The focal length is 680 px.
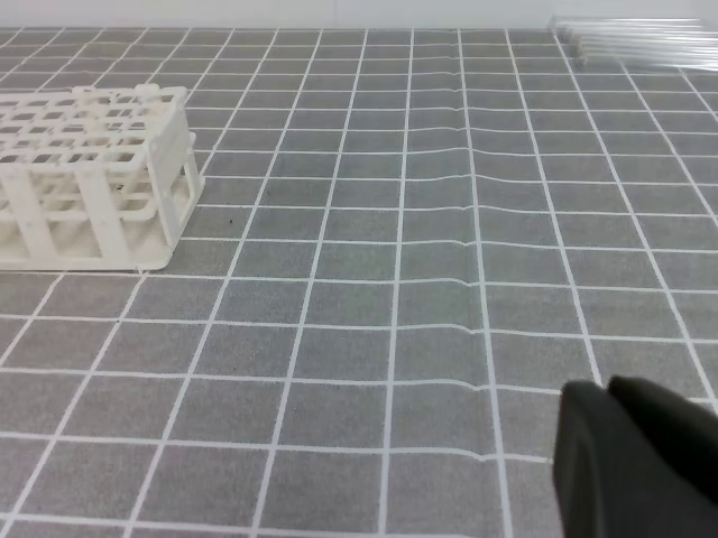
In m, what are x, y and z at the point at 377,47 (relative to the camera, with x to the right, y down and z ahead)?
(0.029, -0.224, 0.639)

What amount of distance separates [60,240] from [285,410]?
173 millimetres

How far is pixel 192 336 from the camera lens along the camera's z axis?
332 mm

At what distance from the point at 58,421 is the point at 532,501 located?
7.74 inches

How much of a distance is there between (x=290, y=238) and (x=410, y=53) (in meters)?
0.309

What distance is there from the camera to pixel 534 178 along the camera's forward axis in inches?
17.49

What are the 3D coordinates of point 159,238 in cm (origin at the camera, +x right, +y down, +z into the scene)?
(-10.3, -2.8, 37.8)

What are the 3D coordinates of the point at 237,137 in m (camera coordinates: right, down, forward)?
(-0.080, -0.110, 0.500)

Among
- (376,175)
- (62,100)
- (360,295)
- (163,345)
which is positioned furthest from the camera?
(376,175)

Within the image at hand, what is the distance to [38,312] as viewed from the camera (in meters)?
0.350

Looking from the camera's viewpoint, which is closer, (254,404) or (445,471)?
(445,471)

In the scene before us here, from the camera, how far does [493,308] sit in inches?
13.51

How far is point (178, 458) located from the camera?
27.6 centimetres

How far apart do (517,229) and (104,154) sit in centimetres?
23.0

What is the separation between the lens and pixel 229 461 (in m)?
0.274

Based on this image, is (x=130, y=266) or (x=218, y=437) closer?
(x=218, y=437)

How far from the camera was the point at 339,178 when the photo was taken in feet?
1.475

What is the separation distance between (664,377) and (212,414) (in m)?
0.199

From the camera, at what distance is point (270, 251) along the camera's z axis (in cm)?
38.7

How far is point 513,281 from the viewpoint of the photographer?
360 mm

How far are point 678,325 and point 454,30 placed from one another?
438 mm

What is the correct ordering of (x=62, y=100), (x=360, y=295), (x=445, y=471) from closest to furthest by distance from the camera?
(x=445, y=471) < (x=360, y=295) < (x=62, y=100)

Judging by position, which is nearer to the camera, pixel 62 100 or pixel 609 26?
pixel 62 100
